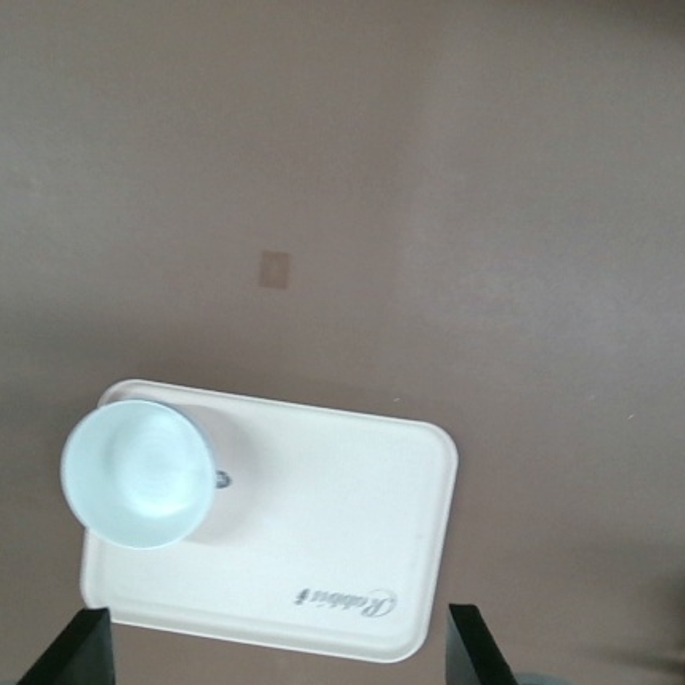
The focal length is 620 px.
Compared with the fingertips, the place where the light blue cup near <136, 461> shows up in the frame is higher.
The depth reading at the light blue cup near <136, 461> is 51.9 centimetres.
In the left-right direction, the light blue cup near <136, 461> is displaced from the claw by 14.5 centimetres left.
